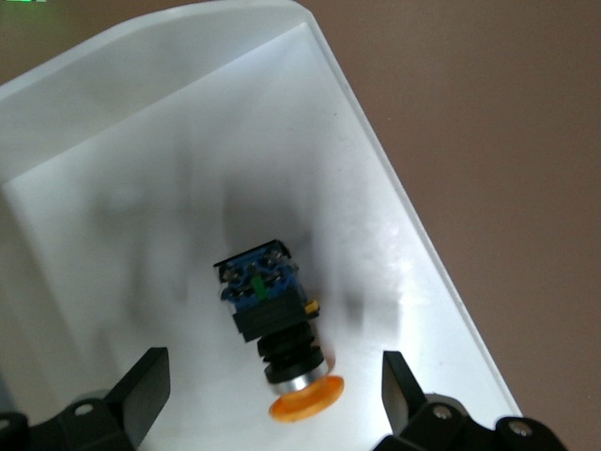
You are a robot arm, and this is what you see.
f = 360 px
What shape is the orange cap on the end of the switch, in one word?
Round
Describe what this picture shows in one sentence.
A push-button switch with an orange cap and a blue and black body lies in a white plastic bin on a brown surface, with two black gripper fingers at the bottom edge.
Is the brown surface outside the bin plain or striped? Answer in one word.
Plain
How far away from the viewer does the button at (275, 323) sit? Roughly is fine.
approximately 17 centimeters
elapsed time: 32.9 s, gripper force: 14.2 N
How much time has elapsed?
The elapsed time is 32.9 s.
